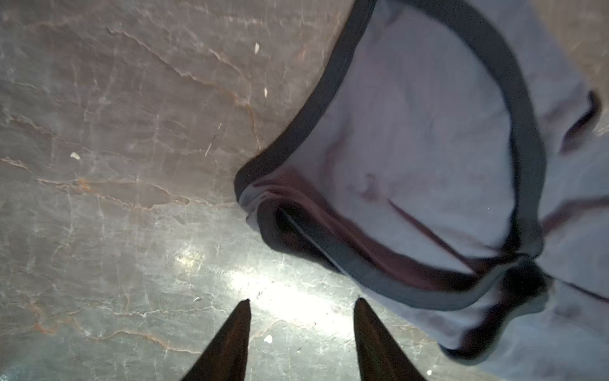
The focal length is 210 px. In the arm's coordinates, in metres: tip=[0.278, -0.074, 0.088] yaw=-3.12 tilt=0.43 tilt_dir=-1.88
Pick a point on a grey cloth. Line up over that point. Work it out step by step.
Grey cloth: pixel (402, 155)
Going straight down, the gripper lands at: (291, 258)
Offset right in the image: about 0.094 m
Offset up in the image: about 0.069 m
Image right, in the arm's axes = (cos(yaw), sin(yaw)) = (cos(-3.12), sin(-3.12)) = (-1.000, -0.022)
Image up, in the arm's axes = (-sin(yaw), cos(yaw)) = (0.022, -1.000)
Move = offset right * image right + offset up * image up = 0.094 * (-1.000, -0.022) + 0.069 * (0.022, -1.000) = (-0.092, -0.071) m
Goal = tip + move = (0.278, -0.074) + (-0.092, -0.071) = (0.186, -0.145) m
Length of the move = sqrt((-0.092)^2 + (-0.071)^2) = 0.116 m
Lined up to begin with (within 0.02 m)? 0.116 >= 0.02, so no
